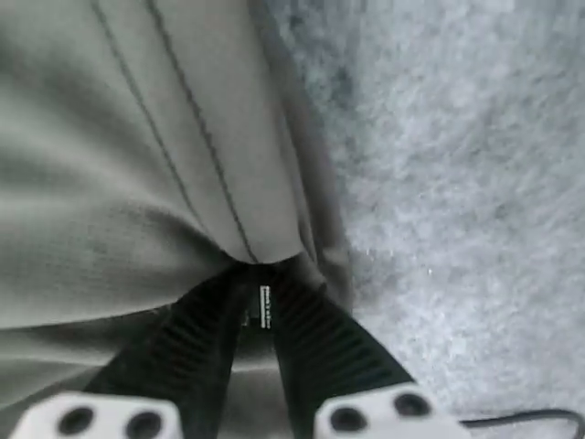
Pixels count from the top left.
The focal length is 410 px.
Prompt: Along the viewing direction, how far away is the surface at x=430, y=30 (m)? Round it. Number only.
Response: 0.09

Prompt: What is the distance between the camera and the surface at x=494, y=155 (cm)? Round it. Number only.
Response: 10

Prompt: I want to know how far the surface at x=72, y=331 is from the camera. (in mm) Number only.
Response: 137

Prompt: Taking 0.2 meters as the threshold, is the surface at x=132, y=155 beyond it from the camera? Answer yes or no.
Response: no

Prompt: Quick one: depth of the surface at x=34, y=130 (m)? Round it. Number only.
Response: 0.10

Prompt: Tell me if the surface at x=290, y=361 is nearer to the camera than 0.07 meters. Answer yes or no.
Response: no

